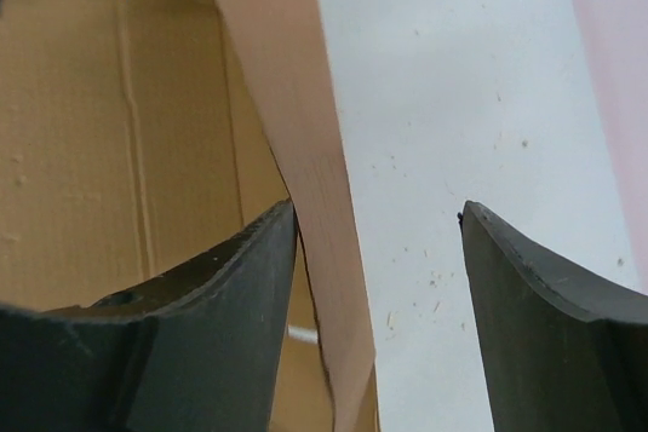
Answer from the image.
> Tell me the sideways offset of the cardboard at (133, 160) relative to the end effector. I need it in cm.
It's 13.0 centimeters left.
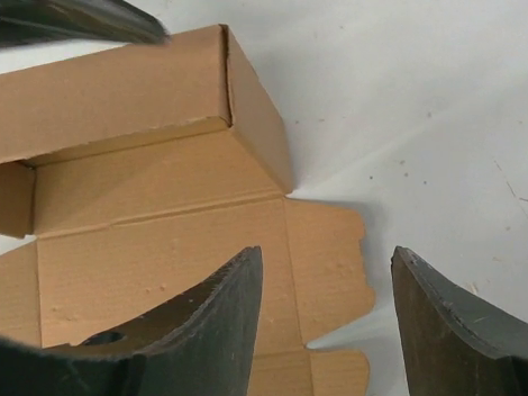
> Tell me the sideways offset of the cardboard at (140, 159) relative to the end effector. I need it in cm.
It's 12.2 centimeters left.
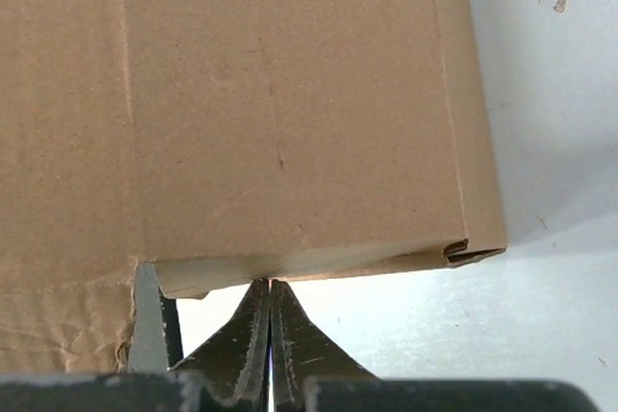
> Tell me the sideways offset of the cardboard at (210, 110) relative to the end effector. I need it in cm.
It's 1.1 centimeters left.
